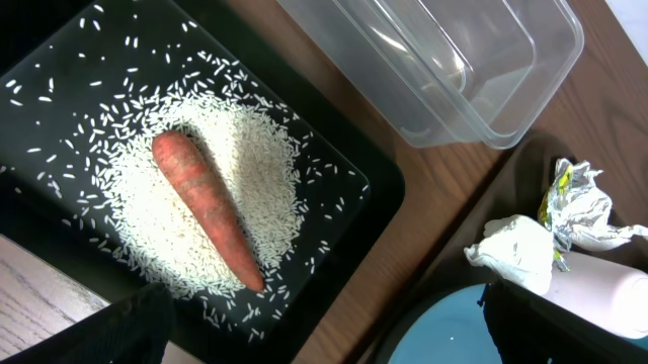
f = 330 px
Where does the brown tray at (x=513, y=193) sit, left or right, with respect to the gripper?
=> Right, that's it.
how far do the fingers have to go forward to get to the black tray at (x=32, y=211)
Report lengths in inches. Round it.
=> The black tray at (x=32, y=211) is 4 inches ahead.
What is the forward (approach-axis) distance from the jaw tips to the brown tray at (x=513, y=193), in inches? Round it.
=> About 9 inches, forward only.
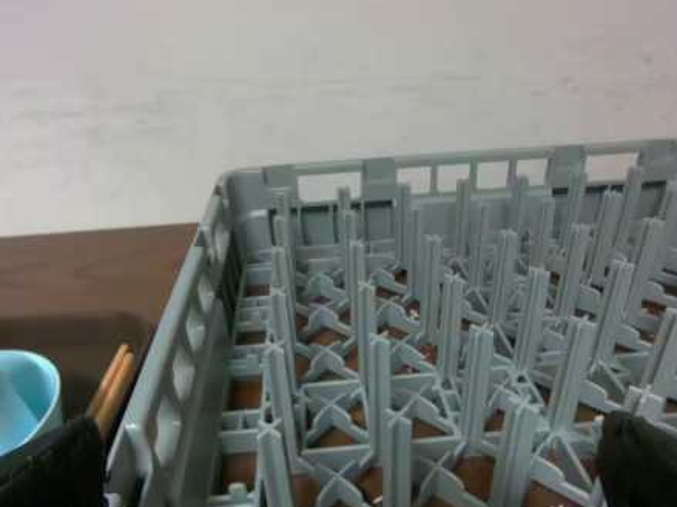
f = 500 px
Where does the brown tray at (x=79, y=339) sit, left or right, with respect to the gripper?
=> Left, that's it.
how far do the fingers have to go forward to get to the brown tray at (x=79, y=339)
Report lengths in inches. Round it.
=> The brown tray at (x=79, y=339) is 11 inches ahead.
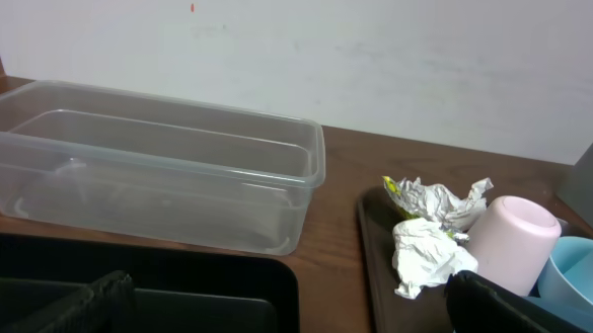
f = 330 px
Where does the bowl at (x=573, y=248) sit, left or right, with respect to the gripper?
=> Right, that's it.
how far do the fingers have to go forward to get to the black tray at (x=219, y=300)
Report lengths in inches. Round it.
=> The black tray at (x=219, y=300) is 5 inches ahead.
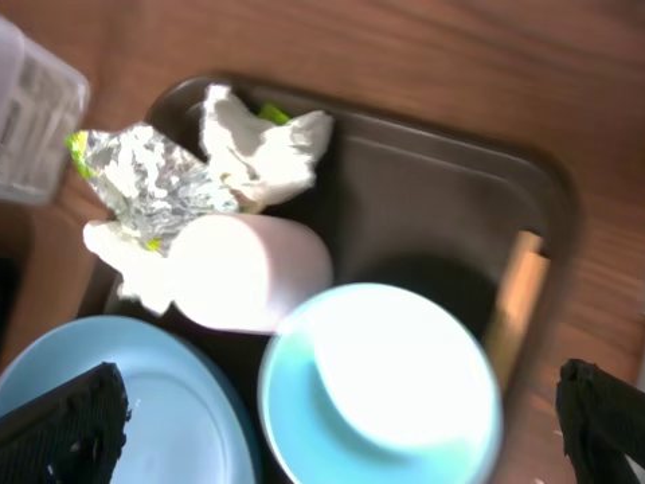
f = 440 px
Where does the black tray at (x=418, y=207) sit, left or right, with respect to the gripper?
=> Right, that's it.
how far do the fingers have to go forward to get to the black tray at (x=418, y=207)
Report lengths in inches. Round it.
=> The black tray at (x=418, y=207) is 7 inches ahead.
